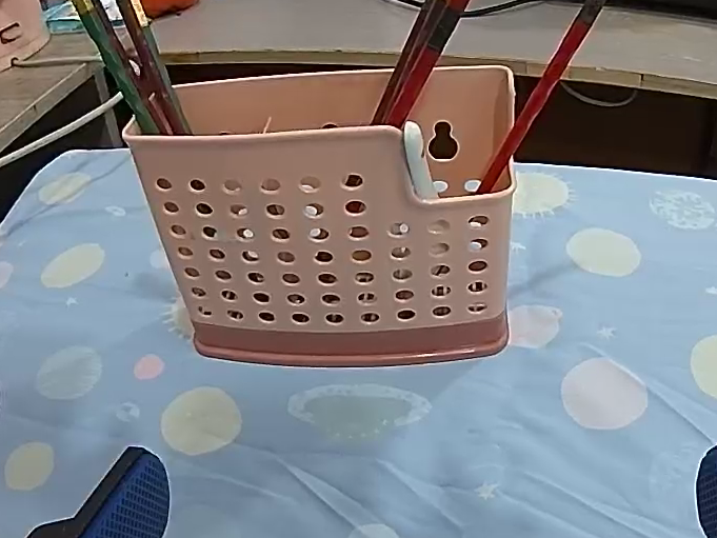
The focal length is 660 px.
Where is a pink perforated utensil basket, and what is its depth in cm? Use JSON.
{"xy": [302, 246], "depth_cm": 31.4}
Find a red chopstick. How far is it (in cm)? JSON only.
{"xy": [431, 52], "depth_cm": 25.1}
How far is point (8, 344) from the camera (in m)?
0.377
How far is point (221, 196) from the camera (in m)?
0.298
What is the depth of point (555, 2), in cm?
76.3
